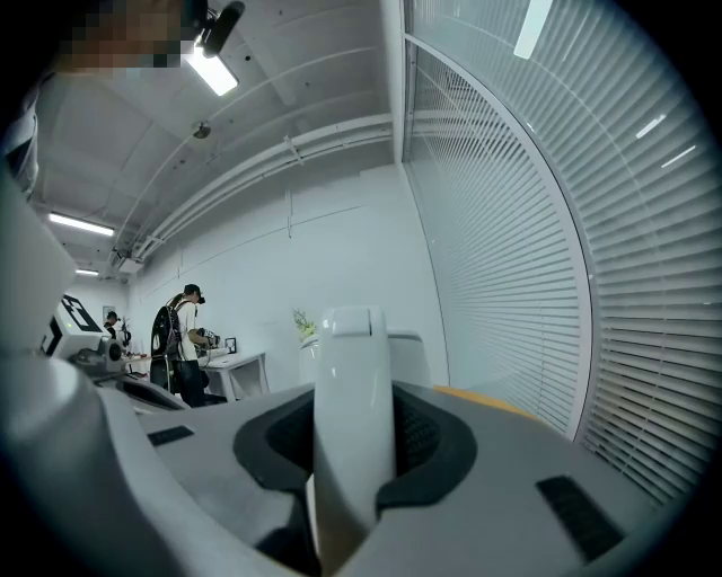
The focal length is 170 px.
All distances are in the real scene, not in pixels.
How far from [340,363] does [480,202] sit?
759 millimetres

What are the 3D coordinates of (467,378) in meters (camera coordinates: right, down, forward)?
(0.624, 0.511, 0.856)

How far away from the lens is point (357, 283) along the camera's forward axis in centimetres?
167.0

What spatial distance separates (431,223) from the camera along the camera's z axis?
1.141m

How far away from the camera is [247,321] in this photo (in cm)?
185.8

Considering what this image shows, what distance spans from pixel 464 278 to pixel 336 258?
1239 mm

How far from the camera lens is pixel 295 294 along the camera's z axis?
5.819 feet

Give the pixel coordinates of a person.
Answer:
[181, 338]

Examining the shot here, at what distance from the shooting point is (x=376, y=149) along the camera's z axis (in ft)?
5.703

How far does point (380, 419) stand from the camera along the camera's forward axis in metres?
0.067

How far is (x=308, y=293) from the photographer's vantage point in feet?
5.737

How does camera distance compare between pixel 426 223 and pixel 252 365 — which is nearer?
pixel 426 223

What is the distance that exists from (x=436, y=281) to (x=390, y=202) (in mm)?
964

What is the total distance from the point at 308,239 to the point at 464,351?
1.763 m

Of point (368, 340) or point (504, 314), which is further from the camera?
point (504, 314)

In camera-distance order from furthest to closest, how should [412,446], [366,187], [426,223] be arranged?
[366,187]
[426,223]
[412,446]

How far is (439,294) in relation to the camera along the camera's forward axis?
1250mm

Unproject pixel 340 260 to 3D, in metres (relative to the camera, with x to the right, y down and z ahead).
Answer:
(-0.229, -0.320, 1.714)
